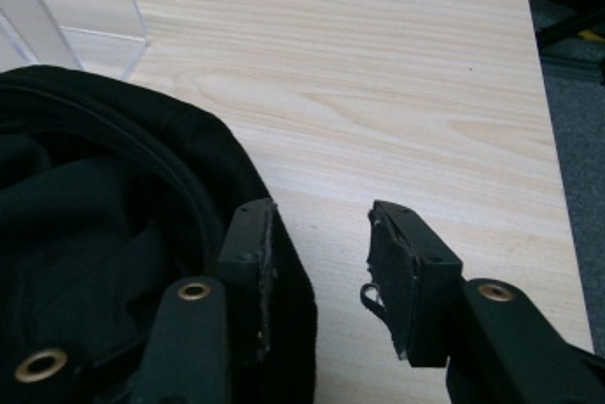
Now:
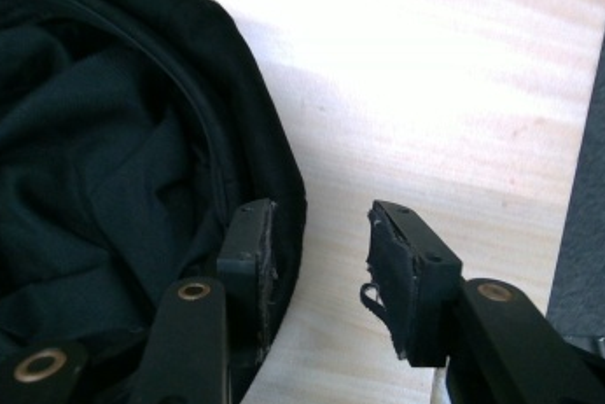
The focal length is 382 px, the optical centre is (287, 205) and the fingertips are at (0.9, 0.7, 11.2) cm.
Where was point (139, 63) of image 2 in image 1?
[126, 170]
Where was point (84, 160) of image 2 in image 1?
[40, 273]
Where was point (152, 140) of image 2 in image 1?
[129, 249]
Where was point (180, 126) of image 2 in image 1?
[163, 238]
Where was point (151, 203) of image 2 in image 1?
[118, 318]
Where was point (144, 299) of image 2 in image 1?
out of view
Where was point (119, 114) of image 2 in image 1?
[94, 223]
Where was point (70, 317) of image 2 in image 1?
out of view
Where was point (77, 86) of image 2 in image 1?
[55, 185]
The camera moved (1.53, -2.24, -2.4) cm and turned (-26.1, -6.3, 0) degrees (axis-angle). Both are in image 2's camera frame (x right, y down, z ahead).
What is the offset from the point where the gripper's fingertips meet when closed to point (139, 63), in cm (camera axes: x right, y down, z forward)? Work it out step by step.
Same point in image 1: (126, 170)
Lens distortion: small
Without the rotation = (126, 170) rotated by (26.1, 6.3, 0) degrees = (153, -22)
Disparity in y = -22 - 63 = -85 px
Pixels from centre = -22 - 205 = -227 px
Depth = (focal length * move down - pixels from centre * move ahead) / disparity = (382 * (-2.24) - (-227) * (-2.4)) / (-85) = (-855.68 - 544.8) / (-85) = -1400.48 / (-85) = 16.5 cm
Right of the camera = (x - centre x) * depth / focal length = (139 - 287) * 16.5 / 382 = -6.4 cm
Down from the camera = (y - centre y) * depth / focal length = (63 - 205) * 16.5 / 382 = -6.1 cm
Offset = (right, down, depth) - fingertips = (-6.4, -6.1, 16.5) - (0.9, 0.7, 11.2) = (-7.3, -6.8, 5.3) cm
Between the fingers? no
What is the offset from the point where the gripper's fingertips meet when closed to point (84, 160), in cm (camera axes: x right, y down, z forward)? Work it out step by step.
Same point in image 1: (40, 273)
Lens distortion: small
Without the rotation = (40, 273) rotated by (26.1, 6.3, 0) degrees = (91, 97)
Disparity in y = 97 - 160 = -63 px
Pixels from centre = 97 - 205 = -108 px
Depth = (focal length * move down - pixels from centre * move ahead) / disparity = (382 * (-2.24) - (-108) * (-2.4)) / (-63) = (-855.68 - 259.2) / (-63) = -1114.88 / (-63) = 17.7 cm
Right of the camera ~ -9.5 cm
Down from the camera ~ -2.2 cm
Offset = (right, down, depth) - fingertips = (-9.5, -2.2, 17.7) - (0.9, 0.7, 11.2) = (-10.4, -2.9, 6.5) cm
Between the fingers? no
